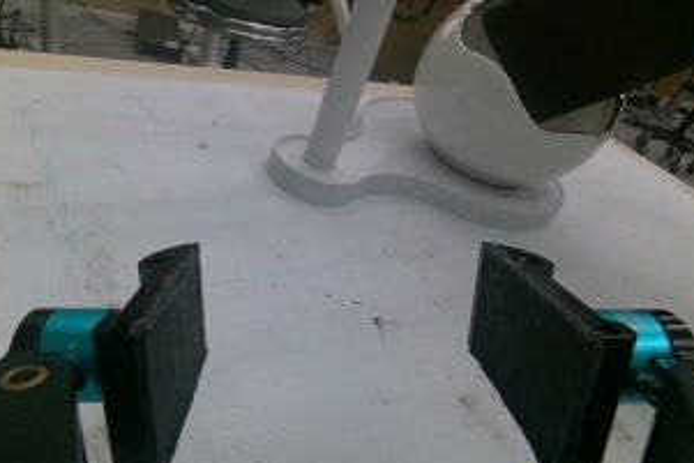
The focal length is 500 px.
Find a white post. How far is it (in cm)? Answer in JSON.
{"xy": [333, 123], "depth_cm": 28.3}
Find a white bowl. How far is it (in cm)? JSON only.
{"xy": [510, 153], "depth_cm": 31.5}
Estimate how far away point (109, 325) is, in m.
0.072
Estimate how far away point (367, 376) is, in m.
0.205
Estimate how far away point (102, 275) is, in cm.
20.5
